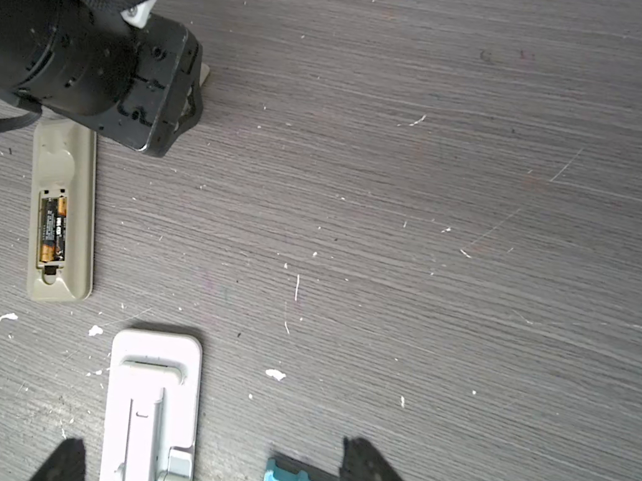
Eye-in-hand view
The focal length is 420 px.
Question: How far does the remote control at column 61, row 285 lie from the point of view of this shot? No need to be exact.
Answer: Roughly 270 mm from the viewpoint.

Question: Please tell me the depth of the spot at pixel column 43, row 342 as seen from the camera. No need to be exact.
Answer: I'd estimate 286 mm.

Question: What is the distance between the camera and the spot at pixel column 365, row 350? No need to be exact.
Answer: Estimated at 296 mm.

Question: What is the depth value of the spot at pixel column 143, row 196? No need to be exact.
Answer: Estimated at 300 mm.

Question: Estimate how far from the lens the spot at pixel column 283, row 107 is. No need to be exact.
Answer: It's roughly 310 mm from the lens.

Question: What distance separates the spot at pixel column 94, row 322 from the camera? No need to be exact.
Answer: About 289 mm from the camera.

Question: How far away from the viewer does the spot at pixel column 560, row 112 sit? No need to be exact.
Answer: Estimated at 317 mm.

